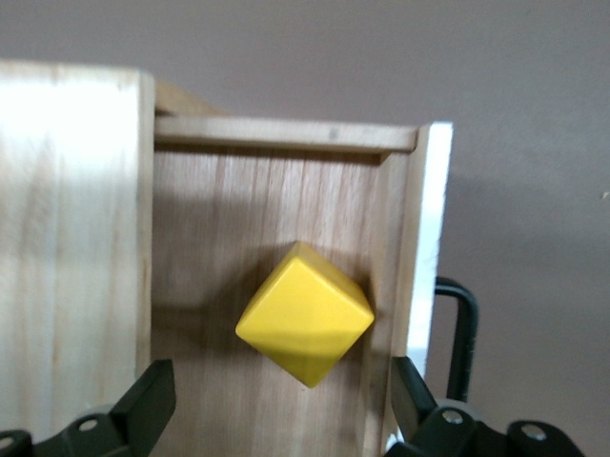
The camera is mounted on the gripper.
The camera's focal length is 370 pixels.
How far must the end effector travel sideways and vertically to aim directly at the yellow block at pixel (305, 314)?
Just 10mm right and 20mm up.

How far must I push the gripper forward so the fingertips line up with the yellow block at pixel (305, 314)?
About 7mm along the axis.

